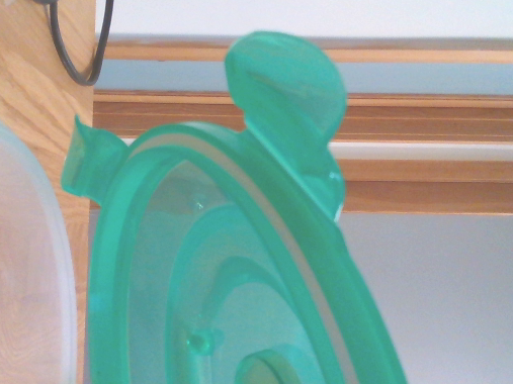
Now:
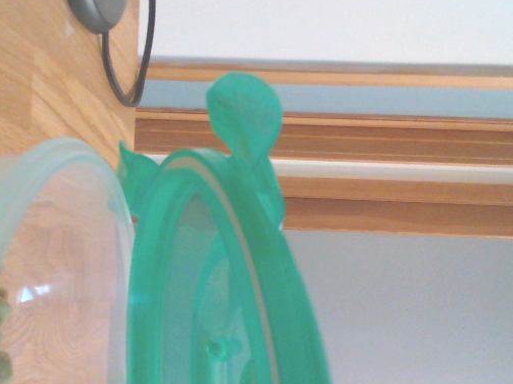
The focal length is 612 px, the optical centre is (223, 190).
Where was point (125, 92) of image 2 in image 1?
[80, 69]
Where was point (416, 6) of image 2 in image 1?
out of view
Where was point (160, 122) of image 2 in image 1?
[135, 105]
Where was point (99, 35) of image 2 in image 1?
[46, 6]
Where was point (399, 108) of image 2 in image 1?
[377, 86]
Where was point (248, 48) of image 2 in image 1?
[219, 24]
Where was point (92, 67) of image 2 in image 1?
[39, 41]
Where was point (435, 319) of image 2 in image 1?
[416, 298]
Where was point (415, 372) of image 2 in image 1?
[396, 350]
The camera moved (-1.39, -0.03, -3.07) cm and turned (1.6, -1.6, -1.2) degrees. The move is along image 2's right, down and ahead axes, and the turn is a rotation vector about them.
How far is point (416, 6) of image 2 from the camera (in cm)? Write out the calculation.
In image 1: out of view, so can't triangulate
Estimated depth: about 83.1 cm
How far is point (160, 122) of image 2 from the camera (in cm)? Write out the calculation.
In image 1: (135, 105)
Lens distortion: small
With the camera's turn undone = (135, 105) rotated by (-1.6, 1.6, 1.2) degrees = (154, 121)
Parallax in x = 154 - 160 = -6 px, too small to triangulate
Estimated depth: about 191.3 cm
